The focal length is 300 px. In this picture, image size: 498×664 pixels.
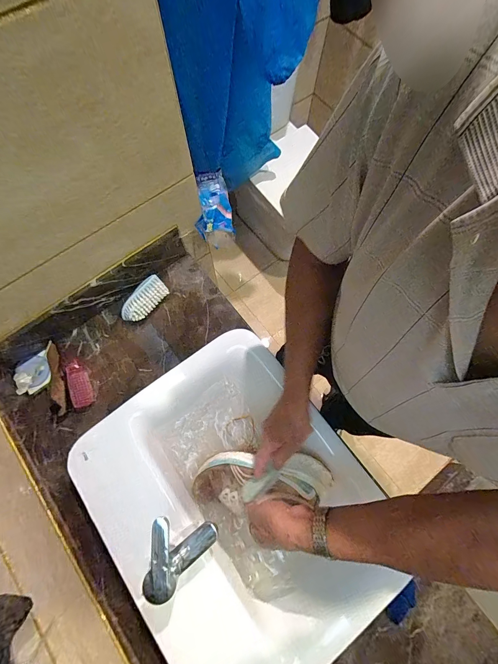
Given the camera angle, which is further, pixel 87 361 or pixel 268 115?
pixel 268 115

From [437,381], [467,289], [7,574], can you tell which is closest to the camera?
[467,289]

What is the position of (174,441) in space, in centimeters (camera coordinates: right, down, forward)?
(-16.0, 23.5, 64.6)

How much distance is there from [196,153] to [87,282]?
1.708 feet

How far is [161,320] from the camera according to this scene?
2.498ft

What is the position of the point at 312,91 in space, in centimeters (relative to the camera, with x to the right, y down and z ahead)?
(33.2, -125.0, 155.7)

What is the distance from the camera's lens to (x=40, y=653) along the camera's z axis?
1.287ft

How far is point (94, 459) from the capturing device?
1.913 ft

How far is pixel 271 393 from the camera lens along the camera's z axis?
26.39 inches

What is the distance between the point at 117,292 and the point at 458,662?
1.072 meters

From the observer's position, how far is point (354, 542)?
1.217 ft

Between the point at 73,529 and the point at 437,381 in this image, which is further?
the point at 73,529

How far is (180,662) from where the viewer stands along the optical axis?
1.605ft

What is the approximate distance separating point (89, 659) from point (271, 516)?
0.351m

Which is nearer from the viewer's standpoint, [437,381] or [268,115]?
[437,381]

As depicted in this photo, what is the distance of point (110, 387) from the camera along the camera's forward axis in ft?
2.328

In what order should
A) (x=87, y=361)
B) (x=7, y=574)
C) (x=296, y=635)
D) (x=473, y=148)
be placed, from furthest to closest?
1. (x=87, y=361)
2. (x=296, y=635)
3. (x=7, y=574)
4. (x=473, y=148)

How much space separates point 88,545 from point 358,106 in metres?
0.770

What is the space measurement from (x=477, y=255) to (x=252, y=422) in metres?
0.559

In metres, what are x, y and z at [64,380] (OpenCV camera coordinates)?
(-0.438, 0.115, 0.709)

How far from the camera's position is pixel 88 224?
55.7cm

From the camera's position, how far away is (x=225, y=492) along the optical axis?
0.592 meters

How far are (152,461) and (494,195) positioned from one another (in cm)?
67.1
